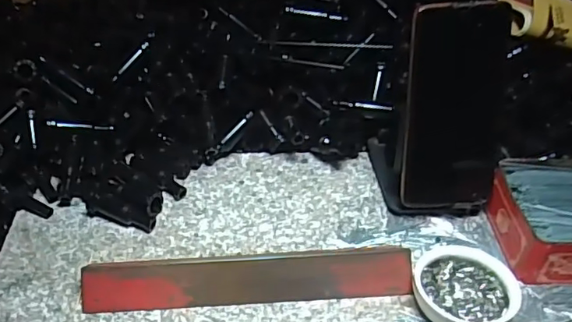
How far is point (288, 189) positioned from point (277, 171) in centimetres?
3.1

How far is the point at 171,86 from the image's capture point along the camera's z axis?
0.56 metres

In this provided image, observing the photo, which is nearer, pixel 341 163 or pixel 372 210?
pixel 372 210

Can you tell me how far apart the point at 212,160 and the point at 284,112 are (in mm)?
90

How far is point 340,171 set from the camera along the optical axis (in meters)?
0.56

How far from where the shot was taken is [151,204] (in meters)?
0.48

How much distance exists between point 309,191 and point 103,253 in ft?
0.67

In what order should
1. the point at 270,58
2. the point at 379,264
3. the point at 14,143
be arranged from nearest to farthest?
1. the point at 379,264
2. the point at 14,143
3. the point at 270,58

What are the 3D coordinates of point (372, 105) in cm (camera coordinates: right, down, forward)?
(8.3, -5.4, 55.5)

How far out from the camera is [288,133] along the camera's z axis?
55.1 cm

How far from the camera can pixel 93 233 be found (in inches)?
18.34

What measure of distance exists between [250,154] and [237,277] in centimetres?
17.8

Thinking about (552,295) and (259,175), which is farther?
(259,175)

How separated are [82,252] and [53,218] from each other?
57mm

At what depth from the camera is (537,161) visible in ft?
1.68

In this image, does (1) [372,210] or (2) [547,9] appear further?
(2) [547,9]

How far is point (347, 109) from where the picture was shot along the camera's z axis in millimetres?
559

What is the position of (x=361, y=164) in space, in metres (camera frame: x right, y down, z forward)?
(0.075, 0.005, 0.565)

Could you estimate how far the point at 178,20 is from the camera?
59.1 cm

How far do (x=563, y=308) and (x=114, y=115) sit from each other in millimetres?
430

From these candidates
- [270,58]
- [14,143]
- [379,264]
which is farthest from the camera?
[270,58]

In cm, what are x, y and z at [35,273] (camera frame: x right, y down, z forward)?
(-21.2, 9.5, 42.7)

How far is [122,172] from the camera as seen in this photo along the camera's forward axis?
51.2cm
